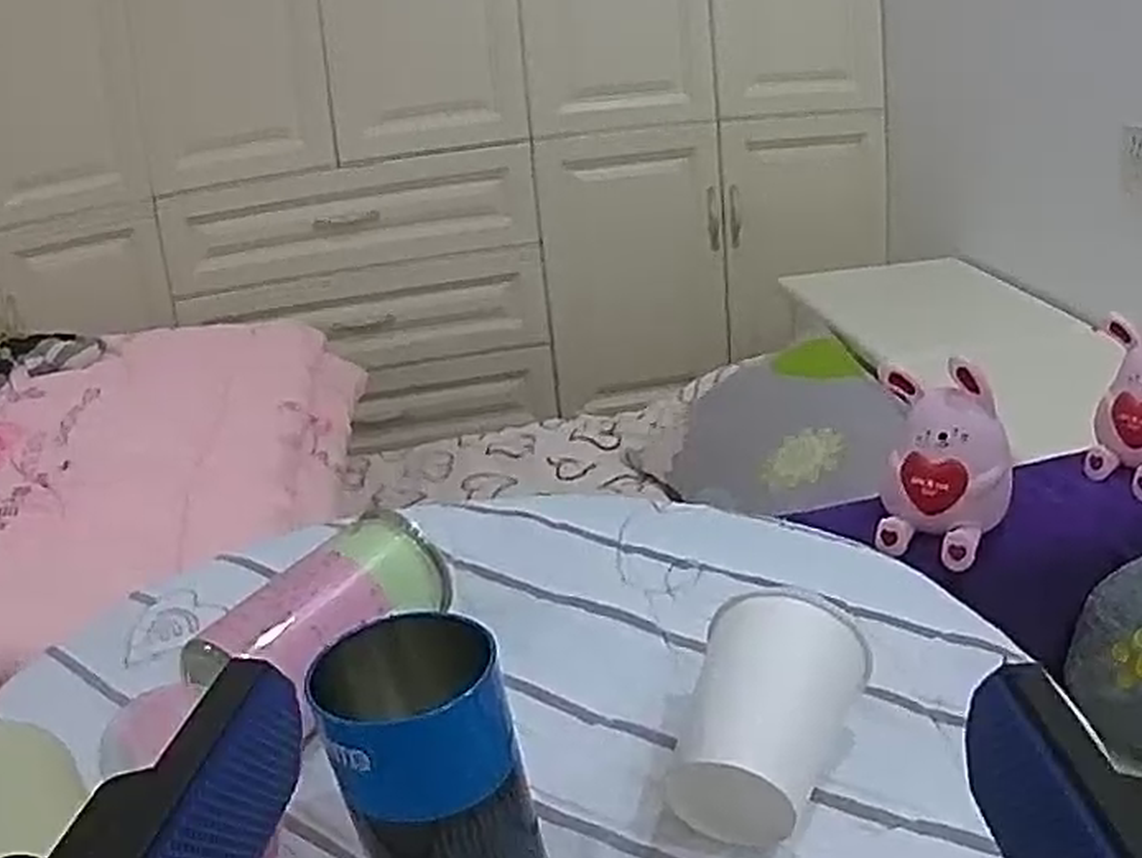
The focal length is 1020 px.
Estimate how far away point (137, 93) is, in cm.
181.1
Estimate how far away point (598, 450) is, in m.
1.690
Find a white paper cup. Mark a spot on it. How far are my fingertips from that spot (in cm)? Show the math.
Where the fingertips would meet: pixel (635, 691), depth ~ 12.9 cm
White paper cup: pixel (789, 661), depth ~ 38.2 cm
Ahead = object depth - fingertip depth = 38.2 - 12.9 = 25.3 cm
Right of the fingertips ~ 6.2 cm
Down from the fingertips ~ 6.0 cm
Straight-line distance = sqrt(ahead**2 + right**2 + down**2) = sqrt(25.3**2 + 6.2**2 + 6.0**2) = 26.7 cm
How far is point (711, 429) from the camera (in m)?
1.474
